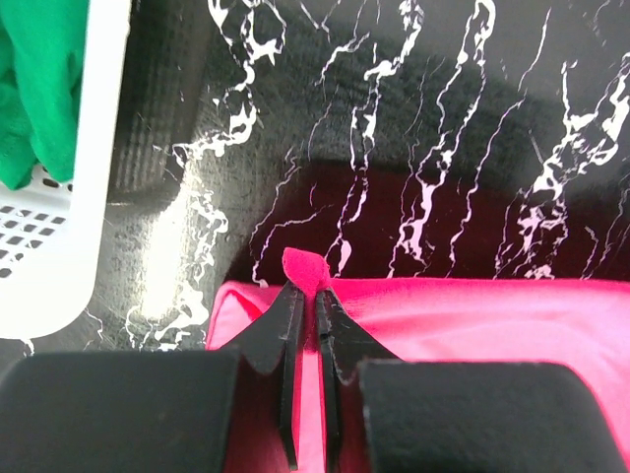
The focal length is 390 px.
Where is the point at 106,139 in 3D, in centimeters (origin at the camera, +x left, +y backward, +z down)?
(9.0, -16.3, -4.3)

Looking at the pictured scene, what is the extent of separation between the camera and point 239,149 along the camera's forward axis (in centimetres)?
27.2

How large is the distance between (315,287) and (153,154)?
0.194 m

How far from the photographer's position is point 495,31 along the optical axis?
0.872 ft

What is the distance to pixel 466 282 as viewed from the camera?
12.19 inches

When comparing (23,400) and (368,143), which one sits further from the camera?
(368,143)

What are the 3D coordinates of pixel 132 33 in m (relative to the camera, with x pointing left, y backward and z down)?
(0.116, -0.239, -0.130)

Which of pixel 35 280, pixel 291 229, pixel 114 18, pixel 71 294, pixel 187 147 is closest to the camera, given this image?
pixel 114 18

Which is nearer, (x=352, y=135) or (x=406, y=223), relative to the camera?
(x=352, y=135)

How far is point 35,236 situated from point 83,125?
0.375 ft

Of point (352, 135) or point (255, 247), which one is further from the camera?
point (255, 247)

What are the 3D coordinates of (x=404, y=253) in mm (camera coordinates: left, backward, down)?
(-72, -316, 11)

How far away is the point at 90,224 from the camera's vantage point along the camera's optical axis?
17.3 cm

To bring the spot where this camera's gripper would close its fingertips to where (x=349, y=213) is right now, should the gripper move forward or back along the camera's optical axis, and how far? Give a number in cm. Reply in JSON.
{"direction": "forward", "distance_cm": 14.9}

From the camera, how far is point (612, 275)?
350 mm

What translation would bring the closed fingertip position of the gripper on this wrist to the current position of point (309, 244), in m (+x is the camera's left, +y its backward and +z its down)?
(0.004, -0.154, -0.016)

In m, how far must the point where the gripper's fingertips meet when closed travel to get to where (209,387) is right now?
0.108

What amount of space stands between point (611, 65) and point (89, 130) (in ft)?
1.147

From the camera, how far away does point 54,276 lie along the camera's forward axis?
0.678ft

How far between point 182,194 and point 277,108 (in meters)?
0.092

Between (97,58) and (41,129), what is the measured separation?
0.062m

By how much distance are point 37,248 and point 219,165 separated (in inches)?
4.82

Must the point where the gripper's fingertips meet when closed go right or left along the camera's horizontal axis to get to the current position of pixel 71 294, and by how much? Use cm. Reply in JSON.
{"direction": "left", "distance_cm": 11.6}

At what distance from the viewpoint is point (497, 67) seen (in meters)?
0.274

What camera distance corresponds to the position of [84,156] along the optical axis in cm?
16.2

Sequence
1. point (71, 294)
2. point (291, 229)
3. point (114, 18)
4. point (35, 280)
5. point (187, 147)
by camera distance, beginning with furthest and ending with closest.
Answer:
1. point (291, 229)
2. point (187, 147)
3. point (35, 280)
4. point (71, 294)
5. point (114, 18)

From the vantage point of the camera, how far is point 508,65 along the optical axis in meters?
0.275
